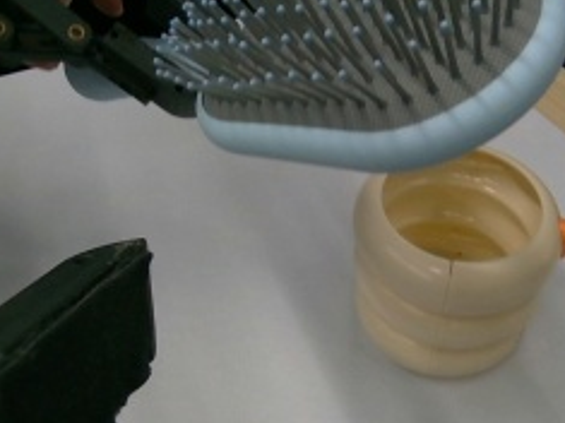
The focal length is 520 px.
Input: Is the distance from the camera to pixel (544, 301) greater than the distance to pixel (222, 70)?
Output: Yep.
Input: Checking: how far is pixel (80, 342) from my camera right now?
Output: 72 mm.
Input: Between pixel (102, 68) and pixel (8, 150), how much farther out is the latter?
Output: 267 mm.
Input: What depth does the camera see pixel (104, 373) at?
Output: 77 mm.
